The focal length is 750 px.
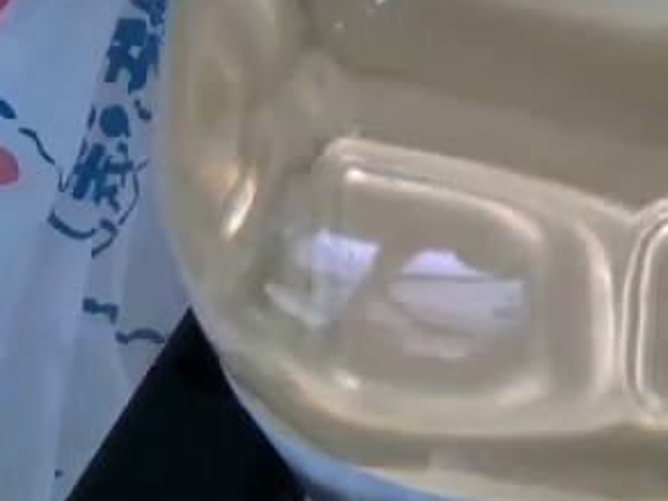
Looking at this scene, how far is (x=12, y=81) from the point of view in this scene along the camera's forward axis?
16.8 centimetres

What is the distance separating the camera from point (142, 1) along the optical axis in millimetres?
221

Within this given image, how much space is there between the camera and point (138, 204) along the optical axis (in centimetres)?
25.3

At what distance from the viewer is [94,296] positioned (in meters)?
0.24

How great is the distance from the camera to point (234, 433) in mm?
80

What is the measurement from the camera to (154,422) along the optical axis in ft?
0.26

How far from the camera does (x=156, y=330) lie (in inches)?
10.19

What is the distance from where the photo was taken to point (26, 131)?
0.535 feet
